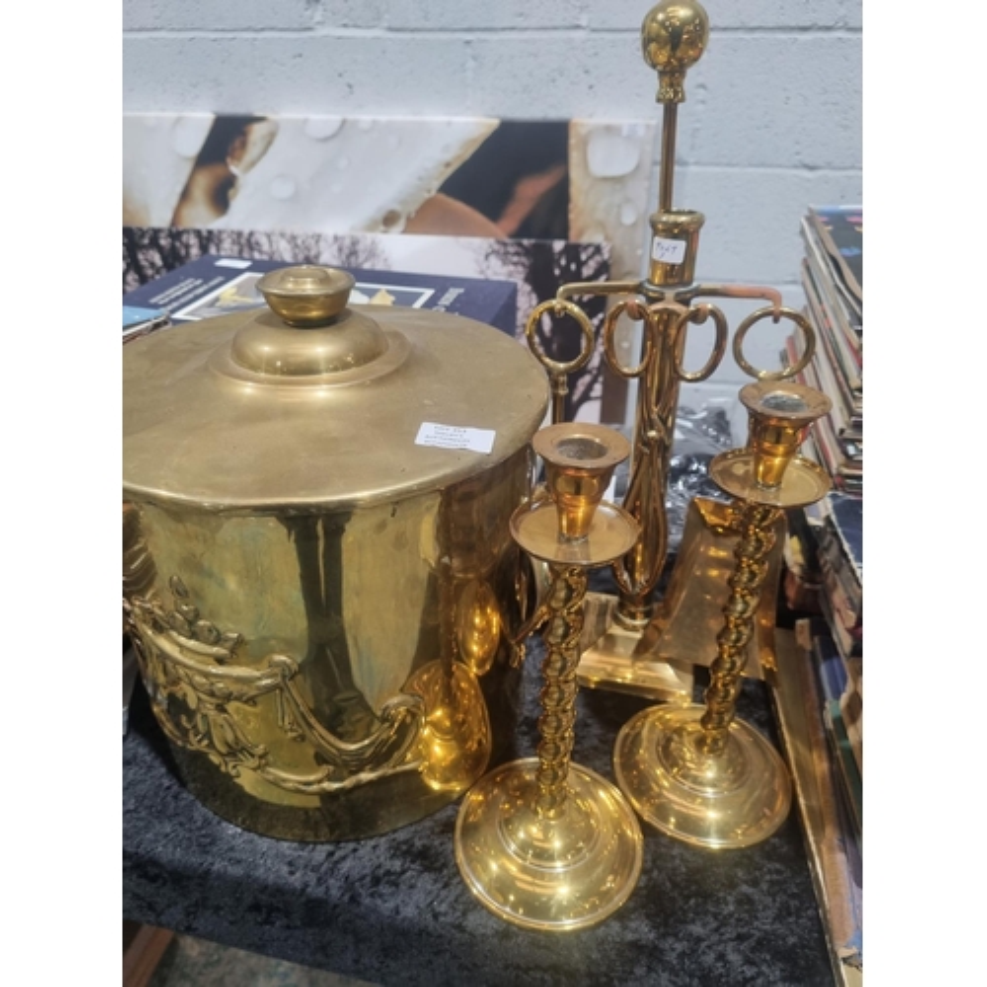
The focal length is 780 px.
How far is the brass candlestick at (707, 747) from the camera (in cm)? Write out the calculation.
Endpoints: (754, 382), (698, 848)
Actual size: about 33.9 cm
Apparent size = sqrt((754 - 698)^2 + (848 - 382)^2) = 469 px
Distance from the camera = focal length * actual size / apparent size = 780 * 33.9 / 469 = 56.4 cm
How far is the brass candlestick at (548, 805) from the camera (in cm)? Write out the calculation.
Endpoints: (552, 423), (552, 931)
Actual size: about 33.3 cm
Apparent size = 931 - 423 = 508 px
Distance from the camera = focal length * actual size / apparent size = 780 * 33.3 / 508 = 51.1 cm
